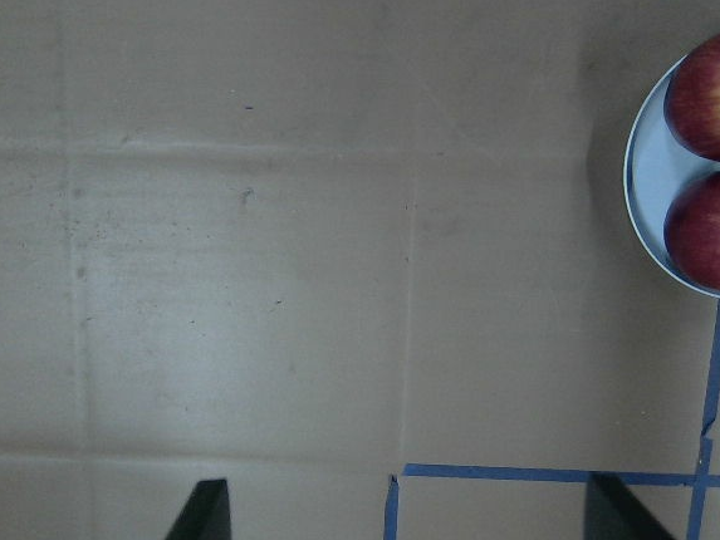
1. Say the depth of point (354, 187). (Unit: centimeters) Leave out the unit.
41.9
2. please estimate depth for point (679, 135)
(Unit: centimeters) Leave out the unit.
36.8
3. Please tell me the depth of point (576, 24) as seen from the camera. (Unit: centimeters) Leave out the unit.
40.1
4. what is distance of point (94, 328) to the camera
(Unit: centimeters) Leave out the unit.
43.7
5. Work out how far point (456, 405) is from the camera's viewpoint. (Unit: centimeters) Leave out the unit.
43.8
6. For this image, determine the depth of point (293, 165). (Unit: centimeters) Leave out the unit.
41.8
